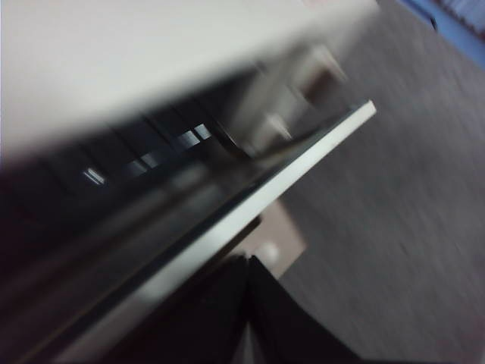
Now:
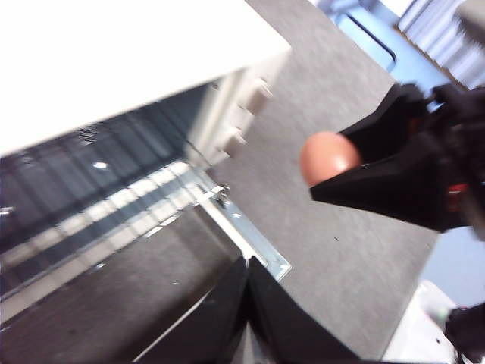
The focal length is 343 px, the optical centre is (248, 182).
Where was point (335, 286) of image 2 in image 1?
[412, 317]
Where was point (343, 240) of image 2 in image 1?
[416, 252]
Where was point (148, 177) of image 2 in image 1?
[162, 186]
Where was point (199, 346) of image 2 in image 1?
on the gripper
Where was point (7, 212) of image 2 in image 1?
out of view
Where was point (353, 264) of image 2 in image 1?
[432, 284]
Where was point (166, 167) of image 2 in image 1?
[186, 170]
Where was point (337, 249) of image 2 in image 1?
[410, 266]
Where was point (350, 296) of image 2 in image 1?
[432, 330]
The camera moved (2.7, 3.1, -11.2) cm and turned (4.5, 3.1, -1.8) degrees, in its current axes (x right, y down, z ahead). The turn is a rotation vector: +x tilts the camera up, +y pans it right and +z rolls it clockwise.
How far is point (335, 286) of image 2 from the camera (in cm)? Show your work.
Same point in image 1: (412, 317)
Lens distortion: small
Corrected for the turn = (412, 317) rotated by (-4.5, -3.1, 1.8) degrees = (390, 350)
Disparity in y = 350 - 286 = 64 px
Pixels from centre = 350 - 182 = 168 px
Depth = (focal length * move down - pixels from centre * move ahead) / disparity = (343 * 3.1 - 168 * (-11.2)) / 64 = (1063.3 - (-1881.6)) / 64 = 2944.9 / 64 = 46.0 cm
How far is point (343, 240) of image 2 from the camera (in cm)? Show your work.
Same point in image 1: (416, 252)
Lens distortion: small
Corrected for the turn = (416, 252) rotated by (-4.5, -3.1, 1.8) degrees = (394, 283)
Disparity in x = 394 - 343 = 51 px
Pixels from centre = 394 - 248 = 146 px
Depth = (focal length * move right - pixels from centre * move ahead) / disparity = (343 * 2.7 - 146 * (-11.2)) / 51 = (926.1 - (-1635.2)) / 51 = 2561.3 / 51 = 50.2 cm
